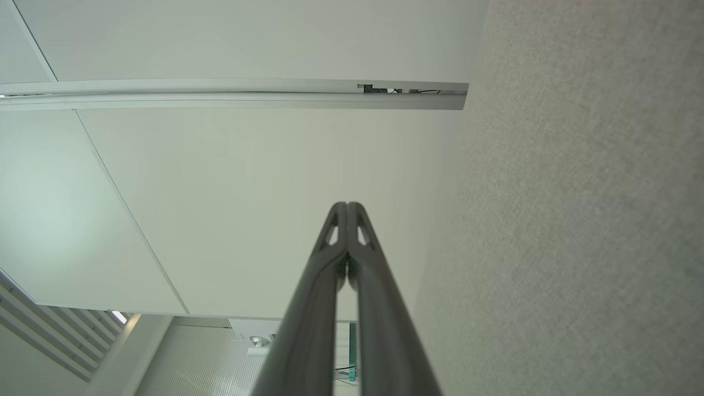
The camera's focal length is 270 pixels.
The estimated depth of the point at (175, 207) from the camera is 872 mm.
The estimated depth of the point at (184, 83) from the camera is 641 mm.
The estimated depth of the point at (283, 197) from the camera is 835 mm.
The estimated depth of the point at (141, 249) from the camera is 1007 mm.
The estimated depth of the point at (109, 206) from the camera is 884 mm.
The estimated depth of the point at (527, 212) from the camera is 204 mm.
